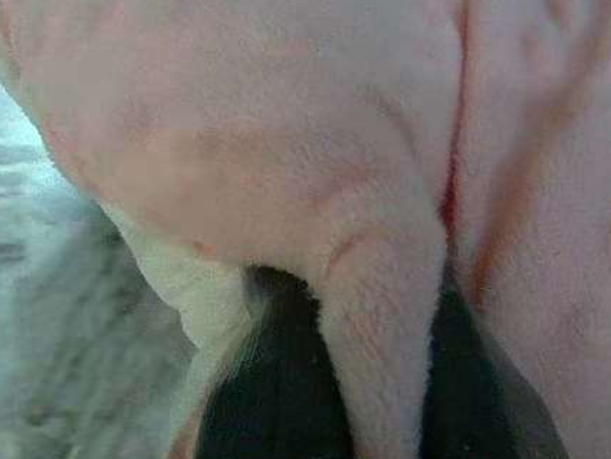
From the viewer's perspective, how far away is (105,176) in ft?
0.312

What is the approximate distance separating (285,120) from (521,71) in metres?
0.066

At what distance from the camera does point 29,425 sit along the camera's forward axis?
88.5 cm

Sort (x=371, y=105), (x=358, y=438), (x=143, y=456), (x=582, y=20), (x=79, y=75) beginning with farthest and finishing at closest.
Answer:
(x=143, y=456)
(x=582, y=20)
(x=79, y=75)
(x=371, y=105)
(x=358, y=438)

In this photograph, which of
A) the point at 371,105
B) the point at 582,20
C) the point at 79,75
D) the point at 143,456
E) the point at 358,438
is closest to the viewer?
the point at 358,438

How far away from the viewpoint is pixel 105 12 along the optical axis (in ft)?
0.341

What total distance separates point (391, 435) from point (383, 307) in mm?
13

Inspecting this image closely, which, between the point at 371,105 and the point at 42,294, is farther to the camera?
the point at 42,294

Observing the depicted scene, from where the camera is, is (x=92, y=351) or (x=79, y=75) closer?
(x=79, y=75)

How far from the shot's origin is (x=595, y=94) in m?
0.116

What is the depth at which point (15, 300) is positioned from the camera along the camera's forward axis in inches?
41.08

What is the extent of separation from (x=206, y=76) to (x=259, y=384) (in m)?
0.046

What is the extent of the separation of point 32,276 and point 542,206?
3.725 feet

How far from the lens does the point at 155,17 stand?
0.096m

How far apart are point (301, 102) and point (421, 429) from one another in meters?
0.044

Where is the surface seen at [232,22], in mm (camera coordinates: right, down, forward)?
(-11, -32, 90)

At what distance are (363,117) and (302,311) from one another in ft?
0.094

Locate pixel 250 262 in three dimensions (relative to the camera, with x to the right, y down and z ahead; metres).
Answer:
(-0.007, 0.005, 0.079)

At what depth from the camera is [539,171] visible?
101 millimetres

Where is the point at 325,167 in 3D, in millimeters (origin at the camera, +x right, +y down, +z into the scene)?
(2, -7, 71)

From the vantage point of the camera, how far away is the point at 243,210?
0.075m

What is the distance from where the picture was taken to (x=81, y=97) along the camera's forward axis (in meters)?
0.101
